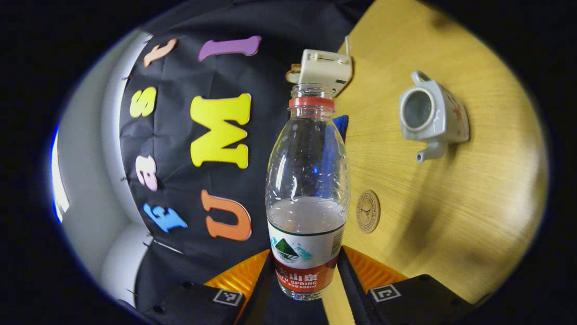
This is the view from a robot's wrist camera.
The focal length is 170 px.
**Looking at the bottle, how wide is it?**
It measures about 2.1 in.

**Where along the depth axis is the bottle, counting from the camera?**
Estimated at 3.8 in.

